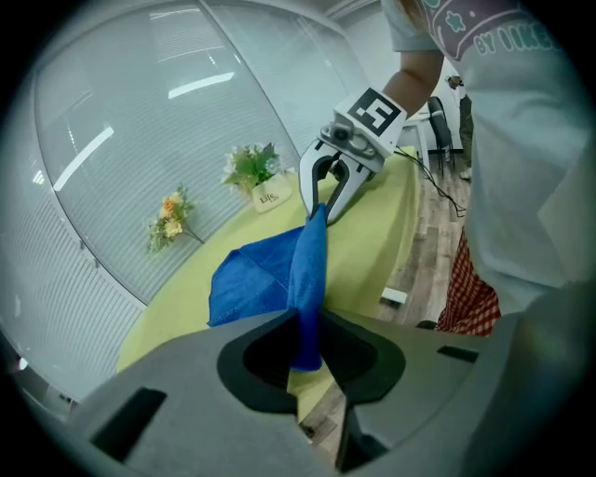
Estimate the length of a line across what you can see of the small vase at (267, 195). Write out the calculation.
Real size: about 12.1 cm
Opposite edges: (253, 204), (289, 182)
Size in pixels = sqrt((289 - 253)^2 + (204 - 182)^2) = 42 px
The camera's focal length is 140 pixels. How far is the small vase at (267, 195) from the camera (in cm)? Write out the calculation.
Depth = focal length * real size / size in pixels = 140 * 12.1 / 42 = 40.3 cm
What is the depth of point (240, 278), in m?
0.166
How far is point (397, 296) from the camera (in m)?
0.696
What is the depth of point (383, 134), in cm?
13.8
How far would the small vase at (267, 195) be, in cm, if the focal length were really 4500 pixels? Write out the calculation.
Depth = focal length * real size / size in pixels = 4500 * 12.1 / 42 = 1296.4 cm
